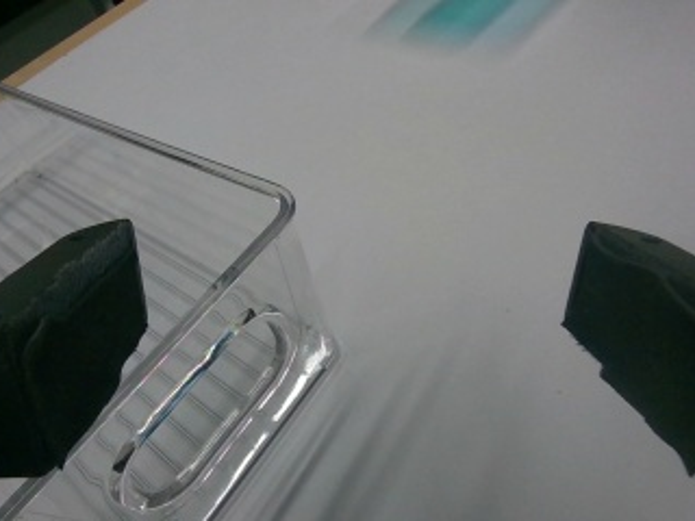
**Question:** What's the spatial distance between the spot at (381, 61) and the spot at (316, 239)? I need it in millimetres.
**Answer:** 148 mm.

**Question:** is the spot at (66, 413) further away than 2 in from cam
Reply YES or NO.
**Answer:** YES.

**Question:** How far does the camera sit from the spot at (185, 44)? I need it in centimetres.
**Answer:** 37.0 cm.

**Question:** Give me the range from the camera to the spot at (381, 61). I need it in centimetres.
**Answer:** 29.4 cm.

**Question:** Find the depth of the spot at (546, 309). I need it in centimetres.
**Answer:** 16.7 cm.

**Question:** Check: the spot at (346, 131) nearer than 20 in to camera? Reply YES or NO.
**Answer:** YES.

